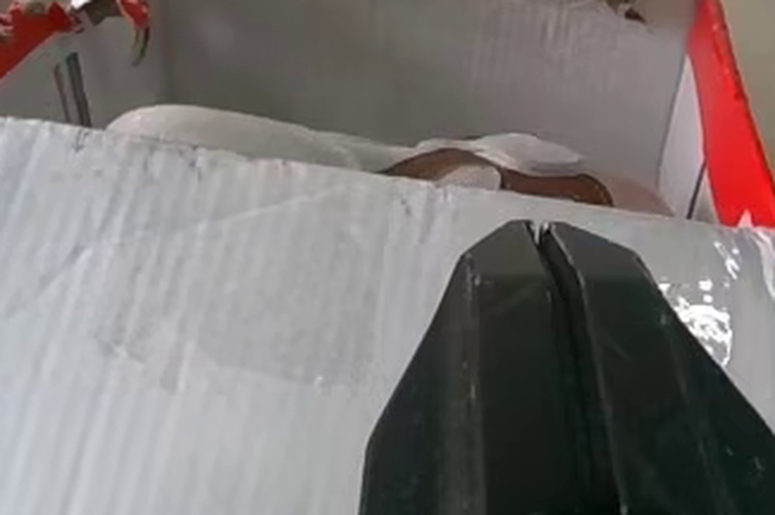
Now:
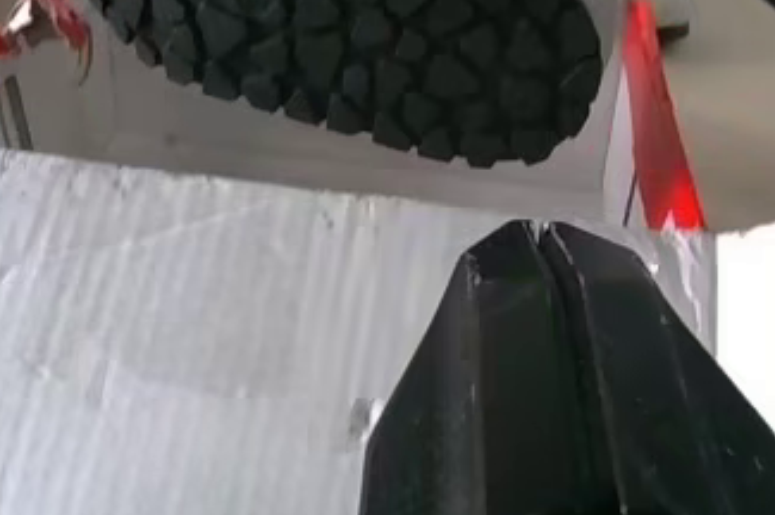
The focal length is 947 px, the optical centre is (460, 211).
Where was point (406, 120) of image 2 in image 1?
moved
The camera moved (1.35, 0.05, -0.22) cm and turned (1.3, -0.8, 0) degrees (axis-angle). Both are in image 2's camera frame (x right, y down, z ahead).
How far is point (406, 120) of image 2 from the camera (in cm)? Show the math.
Same point in image 1: it moved, so can't triangulate
Depth ≈ 18.9 cm
